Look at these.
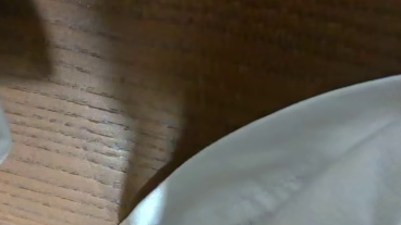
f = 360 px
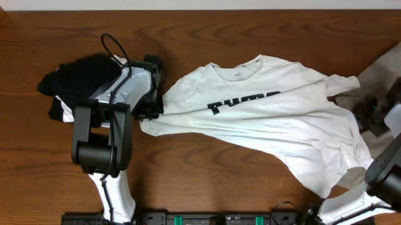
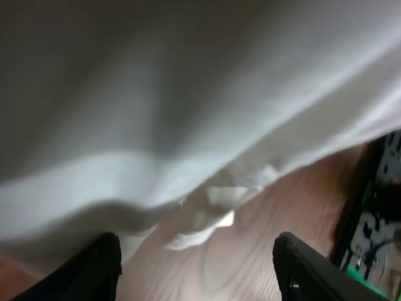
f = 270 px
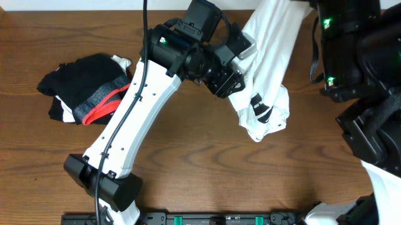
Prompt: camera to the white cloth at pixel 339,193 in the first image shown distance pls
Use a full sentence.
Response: The photo places the white cloth at pixel 339,193 in the first image shown at a depth of 7.5 centimetres.

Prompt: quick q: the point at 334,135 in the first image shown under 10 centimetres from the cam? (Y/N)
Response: Y.

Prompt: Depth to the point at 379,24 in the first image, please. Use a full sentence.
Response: From the look of it, the point at 379,24 in the first image is 6.4 centimetres from the camera.

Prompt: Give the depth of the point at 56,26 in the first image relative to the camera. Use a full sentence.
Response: From where the picture was taken, the point at 56,26 in the first image is about 7.1 centimetres away.

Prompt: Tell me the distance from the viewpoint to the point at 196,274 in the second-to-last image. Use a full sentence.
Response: The camera sees the point at 196,274 in the second-to-last image at a depth of 37.3 centimetres.

